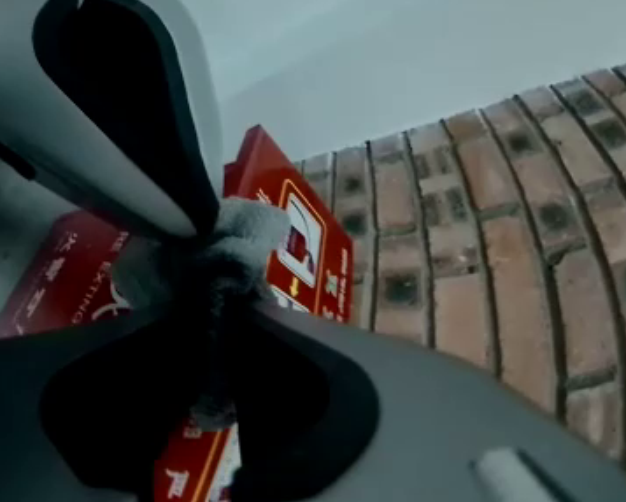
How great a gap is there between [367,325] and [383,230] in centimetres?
11.7

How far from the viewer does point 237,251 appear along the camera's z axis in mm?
108

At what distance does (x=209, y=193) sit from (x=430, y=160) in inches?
14.30

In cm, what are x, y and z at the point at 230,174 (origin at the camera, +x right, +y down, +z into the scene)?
(-5.6, -5.2, 17.4)

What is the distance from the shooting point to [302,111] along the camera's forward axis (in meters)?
0.406

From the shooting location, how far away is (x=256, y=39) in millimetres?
413

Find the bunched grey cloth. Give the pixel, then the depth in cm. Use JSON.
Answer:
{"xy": [253, 241], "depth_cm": 11.8}

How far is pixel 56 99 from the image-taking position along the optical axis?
0.116 ft

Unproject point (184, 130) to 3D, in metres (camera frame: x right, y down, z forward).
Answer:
(-0.040, -0.038, 0.071)

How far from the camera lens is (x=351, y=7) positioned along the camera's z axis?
33.7 centimetres

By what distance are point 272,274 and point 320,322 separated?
0.095 m

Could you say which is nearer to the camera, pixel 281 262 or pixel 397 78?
pixel 281 262

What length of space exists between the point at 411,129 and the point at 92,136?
0.450 m

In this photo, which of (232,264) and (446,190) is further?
(446,190)

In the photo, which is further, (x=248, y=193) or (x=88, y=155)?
(x=248, y=193)

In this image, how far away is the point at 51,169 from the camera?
4.0 centimetres

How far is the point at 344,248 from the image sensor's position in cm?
31.6

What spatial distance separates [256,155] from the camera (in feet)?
0.598
